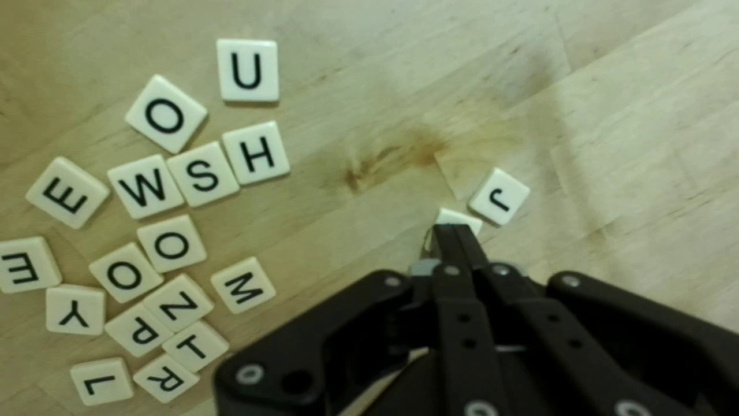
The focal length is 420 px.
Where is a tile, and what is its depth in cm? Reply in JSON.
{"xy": [165, 114], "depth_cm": 13.7}
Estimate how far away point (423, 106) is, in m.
0.155
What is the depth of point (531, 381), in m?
0.086
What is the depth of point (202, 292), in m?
0.163
